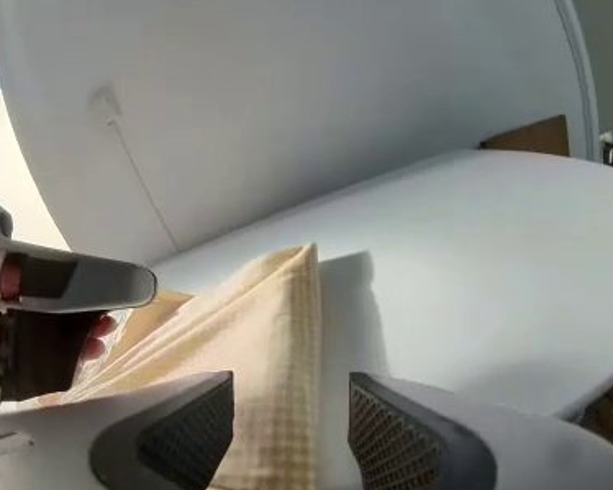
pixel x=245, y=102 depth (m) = 0.617
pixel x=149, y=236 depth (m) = 0.703
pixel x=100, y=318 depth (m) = 0.131
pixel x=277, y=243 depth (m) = 0.447
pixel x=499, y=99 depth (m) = 0.696
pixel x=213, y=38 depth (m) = 0.540
